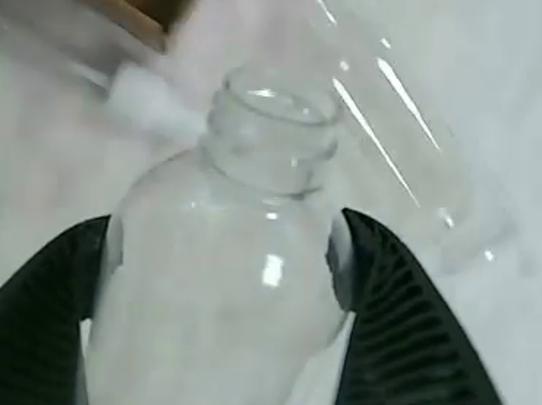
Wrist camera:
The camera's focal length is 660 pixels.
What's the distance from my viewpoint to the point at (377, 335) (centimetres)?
Roughly 10.2 centimetres.
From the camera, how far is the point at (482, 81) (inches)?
11.1 inches, roughly.
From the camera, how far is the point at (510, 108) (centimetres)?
28.4 centimetres from the camera.
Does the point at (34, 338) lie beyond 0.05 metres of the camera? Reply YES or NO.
YES
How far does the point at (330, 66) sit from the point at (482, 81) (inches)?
2.6 inches
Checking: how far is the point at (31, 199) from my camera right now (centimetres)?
About 26.3 centimetres.
